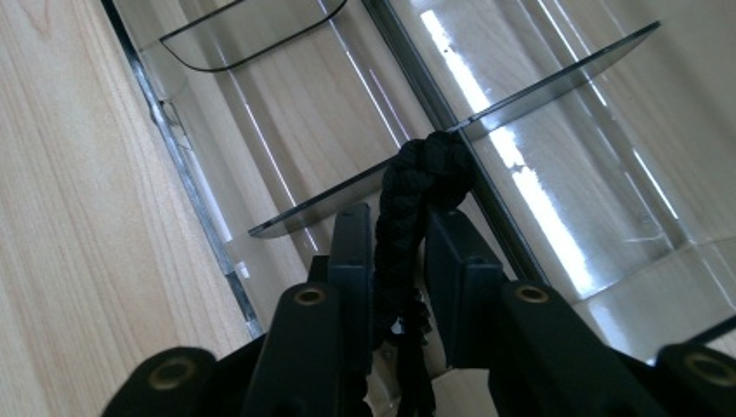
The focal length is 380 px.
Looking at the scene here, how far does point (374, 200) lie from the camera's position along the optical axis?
122 mm

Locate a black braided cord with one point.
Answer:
[417, 197]

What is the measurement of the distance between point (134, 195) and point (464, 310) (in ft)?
0.371

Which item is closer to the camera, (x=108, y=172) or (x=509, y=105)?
(x=509, y=105)

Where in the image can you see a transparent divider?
[554, 79]

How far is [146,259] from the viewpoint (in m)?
0.123

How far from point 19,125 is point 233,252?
0.089 meters

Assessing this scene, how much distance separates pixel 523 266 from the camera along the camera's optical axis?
0.382 ft

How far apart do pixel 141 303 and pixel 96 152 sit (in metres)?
0.054

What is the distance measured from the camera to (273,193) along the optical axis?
124 millimetres

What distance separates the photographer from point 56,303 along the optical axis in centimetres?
12.2

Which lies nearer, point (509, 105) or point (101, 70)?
point (509, 105)

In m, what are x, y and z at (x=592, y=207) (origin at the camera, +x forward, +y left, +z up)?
(0.120, -0.072, 0.000)

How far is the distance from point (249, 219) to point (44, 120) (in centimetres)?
8.1

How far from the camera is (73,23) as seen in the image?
134 millimetres

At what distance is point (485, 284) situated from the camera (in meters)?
0.070

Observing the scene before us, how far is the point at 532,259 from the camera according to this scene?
113 mm

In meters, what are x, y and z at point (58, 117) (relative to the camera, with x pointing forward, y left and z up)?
(0.130, 0.107, 0.032)
